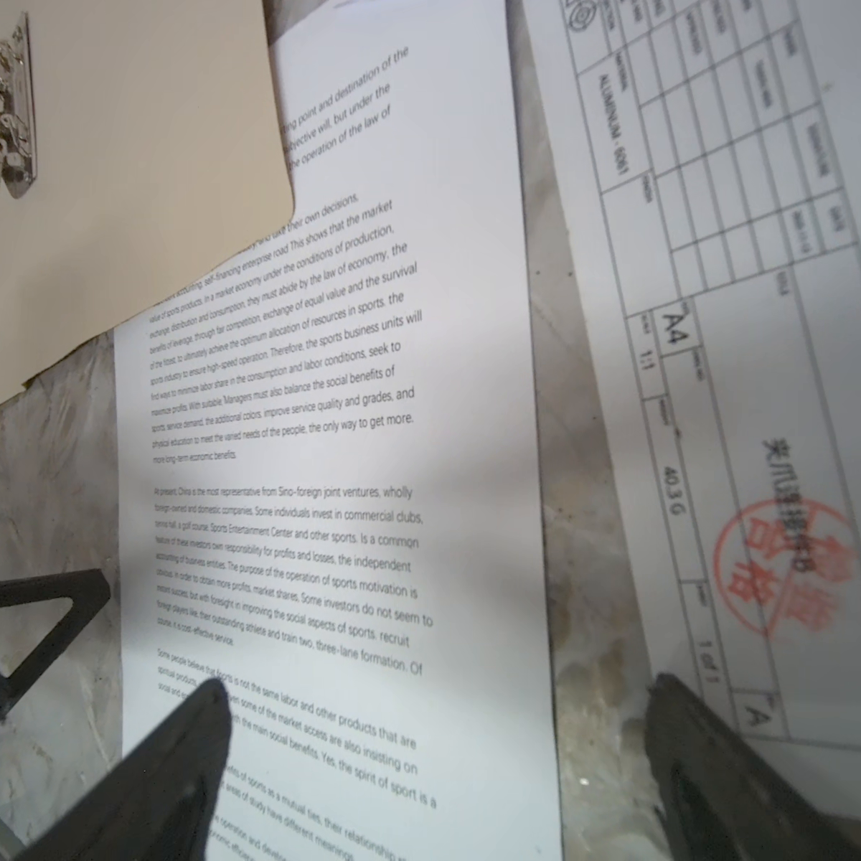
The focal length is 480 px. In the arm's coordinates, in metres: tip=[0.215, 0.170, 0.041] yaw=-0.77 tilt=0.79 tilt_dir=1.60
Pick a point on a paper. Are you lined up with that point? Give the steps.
Paper: at (849, 192)
Going straight down, the gripper lands at: (501, 654)
Gap right in the image ≈ 0.068 m
Gap up in the image ≈ 0.087 m
Image right, in the arm's axes = (cos(yaw), sin(yaw)) = (cos(-0.77), sin(-0.77)) = (0.718, -0.696)
Image up, in the arm's axes = (-sin(yaw), cos(yaw)) = (0.696, 0.718)
Move = gap right × image right + gap up × image up = 0.068 × (0.718, -0.696) + 0.087 × (0.696, 0.718) = (0.109, 0.015) m
Goal = tip + move = (0.215, 0.170) + (0.109, 0.015) = (0.324, 0.185) m
Length of the move = √(0.109² + 0.015²) = 0.110 m
Lined up (within 0.02 m)? 0.110 ≥ 0.02, so no
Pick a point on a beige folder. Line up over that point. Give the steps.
Beige folder: at (160, 186)
Going straight down, the gripper lands at: (501, 654)
Gap right in the image ≈ -0.153 m
Gap up in the image ≈ 0.151 m
Image right, in the arm's axes = (cos(yaw), sin(yaw)) = (cos(-0.77), sin(-0.77)) = (0.718, -0.696)
Image up, in the arm's axes = (-sin(yaw), cos(yaw)) = (0.696, 0.718)
Move = gap right × image right + gap up × image up = -0.153 × (0.718, -0.696) + 0.151 × (0.696, 0.718) = (-0.005, 0.215) m
Goal = tip + move = (0.215, 0.170) + (-0.005, 0.215) = (0.210, 0.385) m
Length of the move = √((-0.005)² + 0.215²) = 0.215 m
Lined up before moving (within 0.02 m)? 0.215 ≥ 0.02, so no
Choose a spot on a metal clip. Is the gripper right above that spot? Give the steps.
Metal clip: at (7, 67)
Going straight down, the gripper lands at: (501, 654)
Gap right in the image ≈ -0.338 m
Gap up in the image ≈ 0.277 m
Image right, in the arm's axes = (cos(yaw), sin(yaw)) = (cos(-0.77), sin(-0.77)) = (0.718, -0.696)
Image up, in the arm's axes = (-sin(yaw), cos(yaw)) = (0.696, 0.718)
Move = gap right × image right + gap up × image up = -0.338 × (0.718, -0.696) + 0.277 × (0.696, 0.718) = (-0.050, 0.434) m
Goal = tip + move = (0.215, 0.170) + (-0.050, 0.434) = (0.165, 0.604) m
Length of the move = √((-0.050)² + 0.434²) = 0.437 m
Lined up (within 0.02 m)? 0.437 ≥ 0.02, so no
